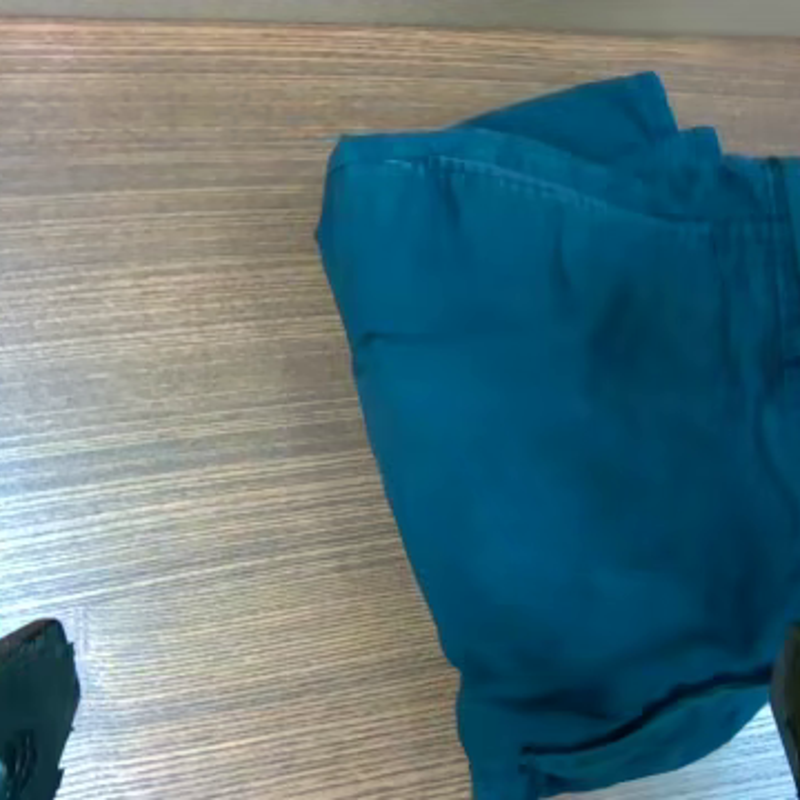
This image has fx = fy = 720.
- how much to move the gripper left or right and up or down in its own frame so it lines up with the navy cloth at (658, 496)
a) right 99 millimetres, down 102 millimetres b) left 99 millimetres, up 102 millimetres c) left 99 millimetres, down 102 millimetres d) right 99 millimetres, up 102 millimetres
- a
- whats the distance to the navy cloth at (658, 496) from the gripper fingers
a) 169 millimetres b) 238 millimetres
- b
